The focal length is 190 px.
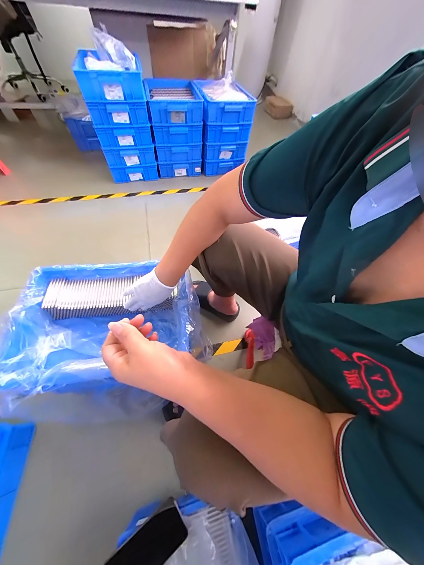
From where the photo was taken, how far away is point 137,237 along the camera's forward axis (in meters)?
1.096

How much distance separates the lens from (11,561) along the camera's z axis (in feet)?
1.763

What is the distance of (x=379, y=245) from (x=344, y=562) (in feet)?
1.571

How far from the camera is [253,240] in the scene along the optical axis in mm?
436

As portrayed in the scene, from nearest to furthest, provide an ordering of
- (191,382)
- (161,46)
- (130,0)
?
(191,382) → (130,0) → (161,46)

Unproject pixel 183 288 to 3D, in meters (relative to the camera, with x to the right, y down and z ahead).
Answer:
(-0.079, 0.017, 0.523)

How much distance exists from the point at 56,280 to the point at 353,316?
67.8 cm

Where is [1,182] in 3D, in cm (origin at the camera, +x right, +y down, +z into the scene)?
(-123.9, -59.0, 111.8)

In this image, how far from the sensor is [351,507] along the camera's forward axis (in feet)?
0.593

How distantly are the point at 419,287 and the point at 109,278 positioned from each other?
62.9cm

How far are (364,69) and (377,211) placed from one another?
2.275 metres

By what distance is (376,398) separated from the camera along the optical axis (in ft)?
0.540

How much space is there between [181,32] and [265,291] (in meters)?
2.154

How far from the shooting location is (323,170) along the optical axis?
0.703 ft

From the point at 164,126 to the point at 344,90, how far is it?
1.574m

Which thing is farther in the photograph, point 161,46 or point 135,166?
point 161,46

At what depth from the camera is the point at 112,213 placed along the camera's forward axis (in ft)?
3.877

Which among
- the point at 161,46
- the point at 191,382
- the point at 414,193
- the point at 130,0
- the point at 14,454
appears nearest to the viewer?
the point at 414,193

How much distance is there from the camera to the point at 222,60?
132.3 cm

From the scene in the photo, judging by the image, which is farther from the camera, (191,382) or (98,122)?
(98,122)

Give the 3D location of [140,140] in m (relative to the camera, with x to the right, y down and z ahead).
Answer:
(-0.405, -0.810, 1.084)

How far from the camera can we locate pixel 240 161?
1330 mm

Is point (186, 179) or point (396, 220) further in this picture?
point (186, 179)
